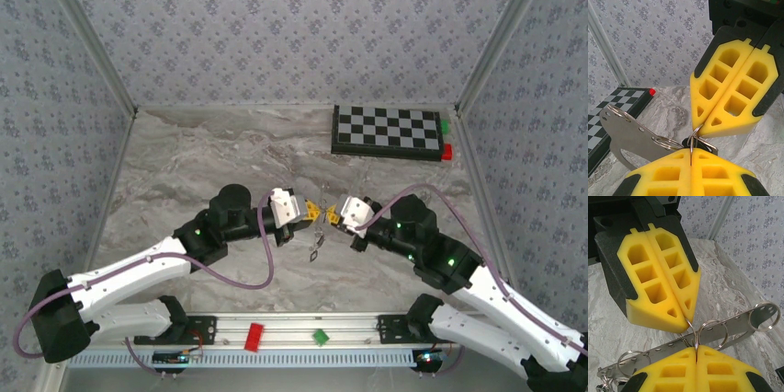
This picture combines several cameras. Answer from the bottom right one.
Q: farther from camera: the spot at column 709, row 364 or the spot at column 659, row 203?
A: the spot at column 659, row 203
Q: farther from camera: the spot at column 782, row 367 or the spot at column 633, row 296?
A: the spot at column 782, row 367
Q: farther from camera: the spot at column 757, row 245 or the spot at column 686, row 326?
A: the spot at column 757, row 245
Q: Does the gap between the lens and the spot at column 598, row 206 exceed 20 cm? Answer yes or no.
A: no
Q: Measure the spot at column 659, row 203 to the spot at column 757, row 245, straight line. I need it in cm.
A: 71.5 cm
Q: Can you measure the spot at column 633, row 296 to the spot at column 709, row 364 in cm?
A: 5.0 cm
